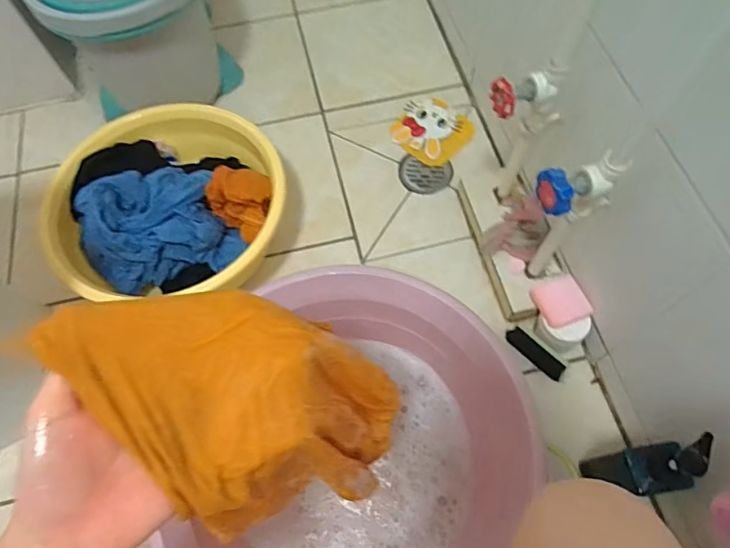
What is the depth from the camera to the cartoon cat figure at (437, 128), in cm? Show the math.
Edge pixels: (407, 103), (464, 146)
Physical size across the view ≈ 14.7 cm
Size in pixels = √((464 - 407)² + (146 - 103)²) = 71 px
Focal length ≈ 500 px
Depth = focal length × physical size / size in pixels = 500 × 14.7 / 71 = 103.5 cm
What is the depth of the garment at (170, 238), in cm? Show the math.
Edge pixels: (95, 271), (236, 229)
Physical size across the view ≈ 23.3 cm
Size in pixels = √((236 - 95)² + (271 - 229)²) = 147 px
Depth = focal length × physical size / size in pixels = 500 × 23.3 / 147 = 79.3 cm
